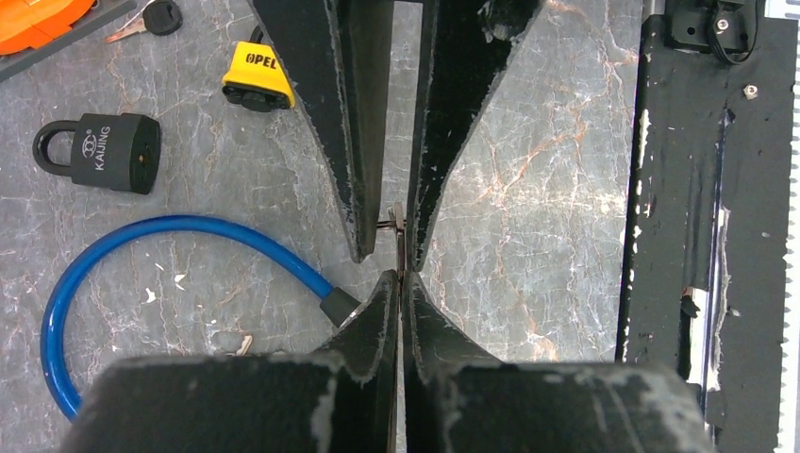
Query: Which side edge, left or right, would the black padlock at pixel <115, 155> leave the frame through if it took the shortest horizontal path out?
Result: left
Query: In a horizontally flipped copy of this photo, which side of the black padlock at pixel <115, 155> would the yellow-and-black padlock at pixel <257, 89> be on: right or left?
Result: left
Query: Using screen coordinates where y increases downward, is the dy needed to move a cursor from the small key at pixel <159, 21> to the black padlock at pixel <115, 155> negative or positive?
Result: positive
